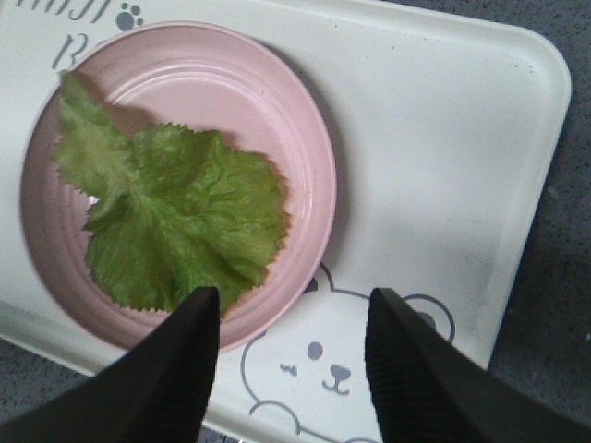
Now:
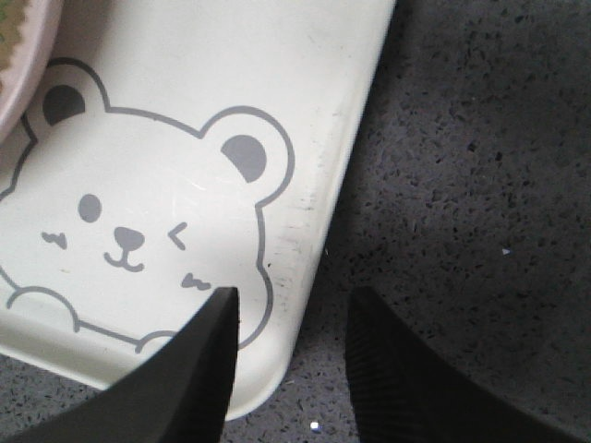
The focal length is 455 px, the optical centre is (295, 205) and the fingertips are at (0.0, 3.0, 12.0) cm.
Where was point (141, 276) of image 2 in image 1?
[347, 398]
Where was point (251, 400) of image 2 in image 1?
out of view
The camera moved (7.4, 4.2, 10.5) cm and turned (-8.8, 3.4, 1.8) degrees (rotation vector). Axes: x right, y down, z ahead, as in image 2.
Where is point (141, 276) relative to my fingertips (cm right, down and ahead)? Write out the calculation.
Same point in image 1: (347, 398)
Lens distortion: small
Corrected for the turn = (347, 398) rotated by (8.8, -3.4, -1.8) degrees = (322, 318)
Parallax in x = 322 - 141 = 181 px
Pixels from centre = 322 - 295 = 27 px
Depth = (focal length × move right - pixels from centre × move ahead) / parallax = (455 × 7.4 - 27 × 10.5) / 181 = (3367 - 283.5) / 181 = 3083.5 / 181 = 17.0 cm
Right of the camera = (x - centre x) × depth / focal length = (141 - 295) × 17.0 / 455 = -5.8 cm
Down from the camera = (y - centre y) × depth / focal length = (276 - 205) × 17.0 / 455 = 2.7 cm
Offset = (right, down, depth) - fingertips = (-5.8, 2.7, 17.0) - (0.0, 3.0, 12.0) = (-5.8, -0.3, 5.0) cm
Would the fingertips close on that exact spot? no
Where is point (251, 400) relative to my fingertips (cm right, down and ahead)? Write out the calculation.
Same point in image 1: out of view, so can't triangulate
Depth ≈ 15.8 cm
Right of the camera = (x - centre x) × depth / focal length = (251 - 295) × 15.8 / 455 = -1.5 cm
Down from the camera = (y - centre y) × depth / focal length = (400 - 205) × 15.8 / 455 = 6.8 cm
Offset = (right, down, depth) - fingertips = (-1.5, 6.8, 15.8) - (0.0, 3.0, 12.0) = (-1.5, 3.8, 3.8) cm
Would the fingertips close on that exact spot? no
